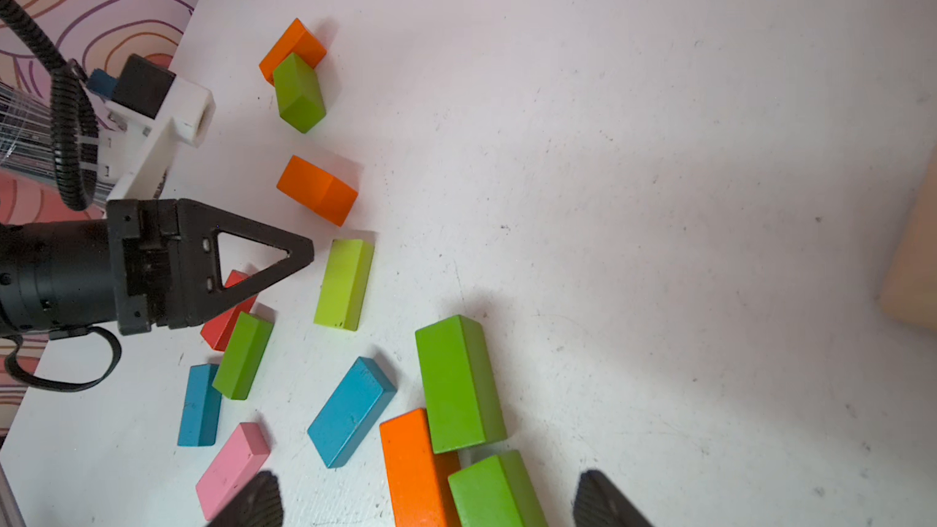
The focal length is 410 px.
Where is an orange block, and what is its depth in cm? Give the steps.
Position in the image: (425, 515)
Edge pixels: (389, 486), (448, 476)
Apparent size = √((448 − 389)² + (486 − 476)²) = 60 px
Physical size ≈ 3.2 cm
Distance = focal length × physical size / apparent size = 410 × 3.2 / 60 = 21.9 cm
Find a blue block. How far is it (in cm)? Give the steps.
Position in the image: (363, 392)
Edge pixels: (320, 455), (380, 370)
Apparent size = √((380 − 320)² + (455 − 370)²) = 104 px
Physical size ≈ 6.4 cm
Distance = focal length × physical size / apparent size = 410 × 6.4 / 104 = 25.2 cm
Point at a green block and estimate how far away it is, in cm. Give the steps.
Position in the image: (466, 421)
Edge pixels: (424, 389), (493, 375)
Apparent size = √((493 − 424)² + (389 − 375)²) = 70 px
Physical size ≈ 3.7 cm
Distance = focal length × physical size / apparent size = 410 × 3.7 / 70 = 21.7 cm
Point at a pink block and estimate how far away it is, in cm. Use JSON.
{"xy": [241, 456], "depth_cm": 29.4}
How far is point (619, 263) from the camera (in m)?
0.21
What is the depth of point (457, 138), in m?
0.29
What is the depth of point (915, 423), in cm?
14.8
